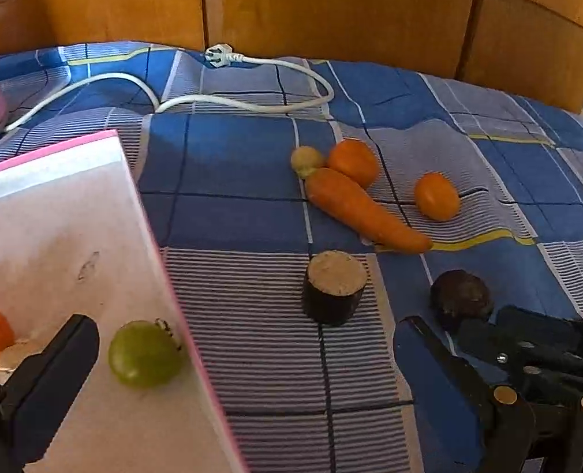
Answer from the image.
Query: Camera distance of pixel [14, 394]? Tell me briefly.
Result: Maybe 5.7 cm.
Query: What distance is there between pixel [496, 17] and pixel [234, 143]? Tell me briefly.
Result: Straight line: 47.3 cm.
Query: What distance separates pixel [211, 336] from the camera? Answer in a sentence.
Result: I'd say 18.1 cm.
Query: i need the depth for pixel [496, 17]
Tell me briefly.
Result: 40.7 cm or so.
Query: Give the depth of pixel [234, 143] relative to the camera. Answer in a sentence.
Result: Pixel [234, 143] sits about 28.8 cm away.
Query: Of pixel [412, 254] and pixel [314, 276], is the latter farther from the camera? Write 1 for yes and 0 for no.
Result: 0
